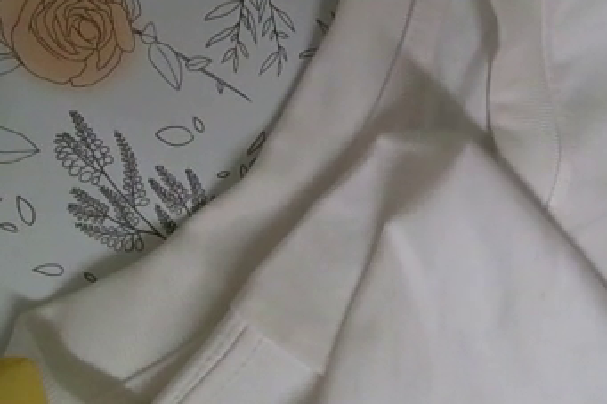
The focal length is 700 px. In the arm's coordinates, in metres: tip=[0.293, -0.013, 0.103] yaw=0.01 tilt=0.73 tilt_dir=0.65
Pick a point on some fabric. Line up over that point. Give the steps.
Fabric: pixel (606, 146)
Where the gripper would land: (170, 264)
Gap right in the picture ~ 0.162 m
Gap up in the picture ~ 0.019 m
Picture right, in the arm's axes = (cos(yaw), sin(yaw)) = (cos(0.01), sin(0.01)) = (1.000, 0.010)
Picture up, in the arm's axes = (-sin(yaw), cos(yaw)) = (-0.010, 1.000)
Move = gap right * picture right + gap up * picture up = 0.162 * (1.000, 0.010) + 0.019 * (-0.010, 1.000) = (0.162, 0.021) m
Target = tip + move = (0.293, -0.013) + (0.162, 0.021) = (0.455, 0.008) m
Distance to move = sqrt(0.162**2 + 0.021**2) = 0.163 m
Lined up to begin with (within 0.02 m)? 0.163 >= 0.02, so no
